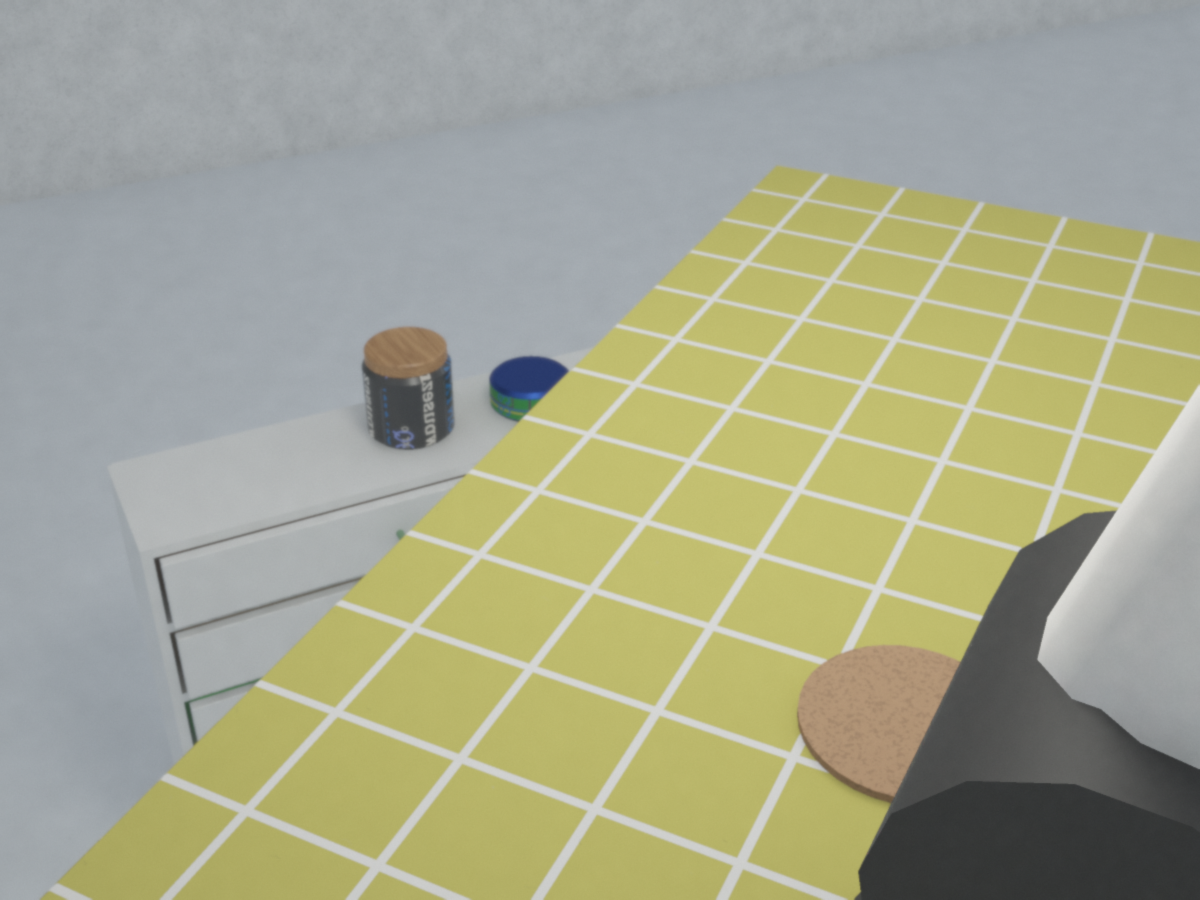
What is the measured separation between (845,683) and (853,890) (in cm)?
10.3

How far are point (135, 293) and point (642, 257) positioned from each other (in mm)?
974

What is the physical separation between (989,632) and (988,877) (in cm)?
7.4

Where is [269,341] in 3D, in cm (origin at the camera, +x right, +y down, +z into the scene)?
(-58.7, -19.3, 248.5)

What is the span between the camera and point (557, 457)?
72.3 centimetres

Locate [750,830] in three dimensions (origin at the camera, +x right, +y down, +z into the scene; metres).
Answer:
(0.056, 0.140, 0.516)

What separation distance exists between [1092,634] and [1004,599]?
6.9 centimetres

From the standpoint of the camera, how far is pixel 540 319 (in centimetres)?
256.1

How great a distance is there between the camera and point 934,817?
32.2 centimetres

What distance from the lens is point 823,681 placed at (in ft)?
1.90

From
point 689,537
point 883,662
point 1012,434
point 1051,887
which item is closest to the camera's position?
point 1051,887

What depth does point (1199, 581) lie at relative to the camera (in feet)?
0.95

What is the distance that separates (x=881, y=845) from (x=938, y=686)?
0.825 ft

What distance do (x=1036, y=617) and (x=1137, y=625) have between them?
56mm

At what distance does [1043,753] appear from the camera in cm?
31.0

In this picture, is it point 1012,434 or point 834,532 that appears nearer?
point 834,532

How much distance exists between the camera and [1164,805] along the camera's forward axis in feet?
0.96

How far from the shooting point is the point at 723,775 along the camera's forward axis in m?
0.54

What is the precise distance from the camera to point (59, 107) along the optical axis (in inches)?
115.29

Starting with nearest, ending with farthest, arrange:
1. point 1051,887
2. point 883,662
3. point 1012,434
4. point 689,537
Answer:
point 1051,887 → point 883,662 → point 689,537 → point 1012,434

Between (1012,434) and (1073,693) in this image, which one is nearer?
(1073,693)

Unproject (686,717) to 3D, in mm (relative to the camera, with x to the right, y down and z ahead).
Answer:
(35, 108, 565)

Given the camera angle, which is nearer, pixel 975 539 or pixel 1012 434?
pixel 975 539
